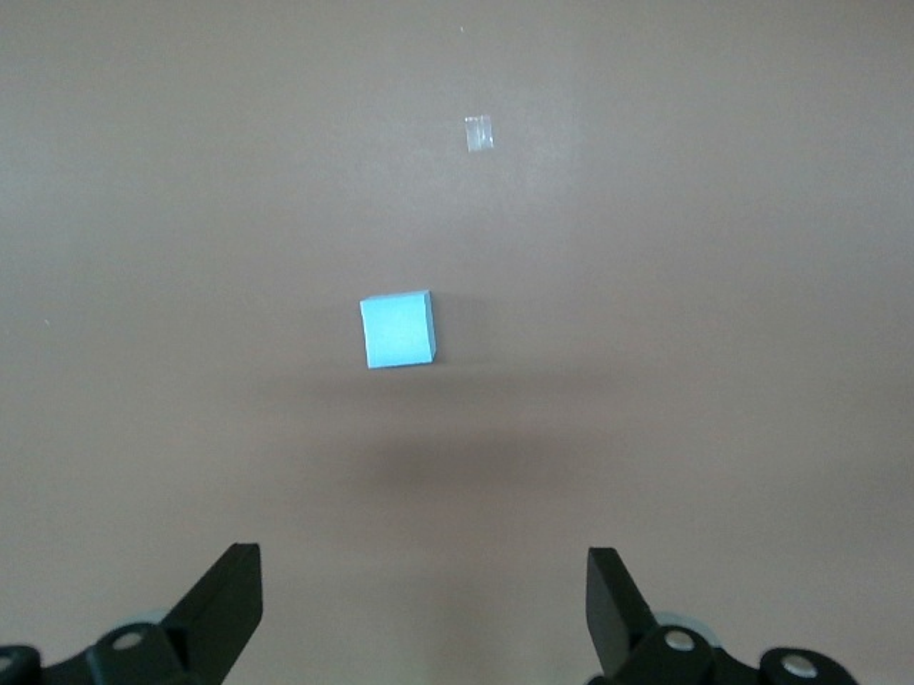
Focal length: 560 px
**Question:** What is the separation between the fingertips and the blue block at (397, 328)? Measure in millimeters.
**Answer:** Something like 342mm.

